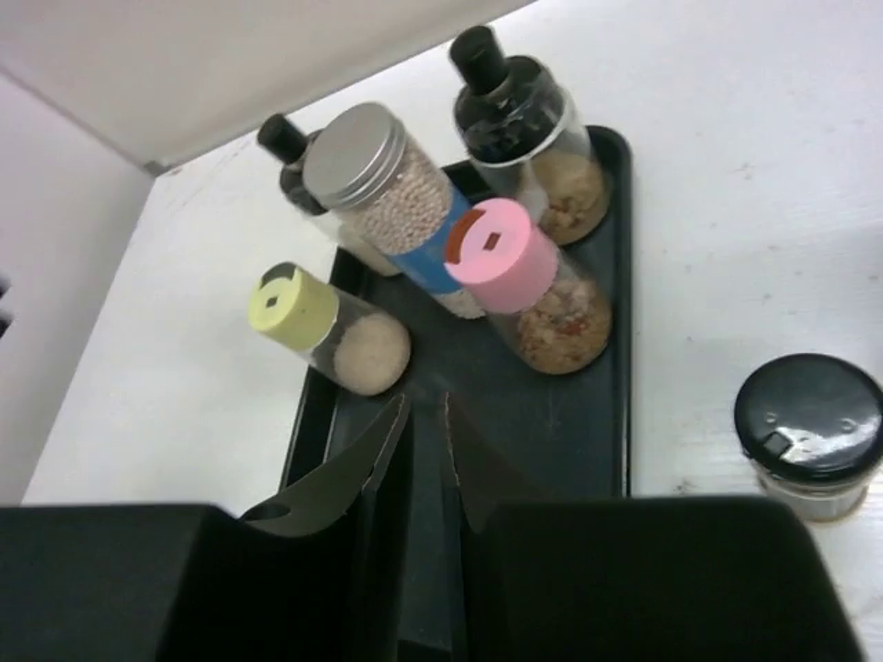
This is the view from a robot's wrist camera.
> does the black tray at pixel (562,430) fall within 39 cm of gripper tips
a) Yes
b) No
a
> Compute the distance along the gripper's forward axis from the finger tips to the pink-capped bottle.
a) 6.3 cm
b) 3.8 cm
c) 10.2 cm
c
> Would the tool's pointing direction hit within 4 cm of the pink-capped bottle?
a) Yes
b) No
b
